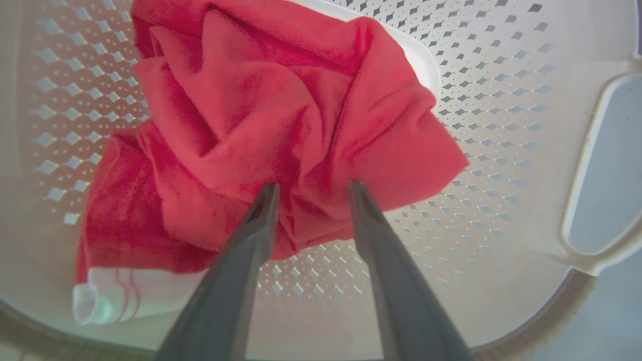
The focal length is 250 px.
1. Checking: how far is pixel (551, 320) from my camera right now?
about 137 millimeters
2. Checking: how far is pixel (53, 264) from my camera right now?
about 99 millimeters
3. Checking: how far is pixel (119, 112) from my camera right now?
about 151 millimeters
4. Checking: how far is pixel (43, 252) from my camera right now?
about 98 millimeters
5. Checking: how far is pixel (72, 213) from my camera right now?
about 118 millimeters
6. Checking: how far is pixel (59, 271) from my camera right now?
about 100 millimeters
